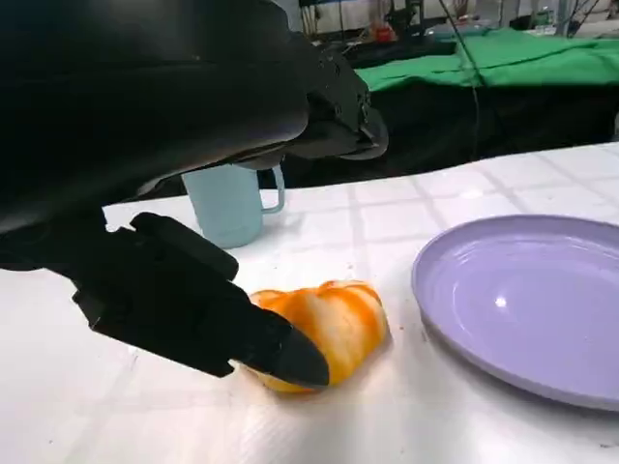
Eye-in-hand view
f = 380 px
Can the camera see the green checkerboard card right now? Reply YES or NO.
NO
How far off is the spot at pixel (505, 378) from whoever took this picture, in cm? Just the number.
20.4
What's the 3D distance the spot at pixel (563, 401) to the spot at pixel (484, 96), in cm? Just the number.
63.6
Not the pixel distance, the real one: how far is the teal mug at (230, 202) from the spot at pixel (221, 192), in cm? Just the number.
1.4
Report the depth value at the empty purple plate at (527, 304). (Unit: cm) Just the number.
27.1
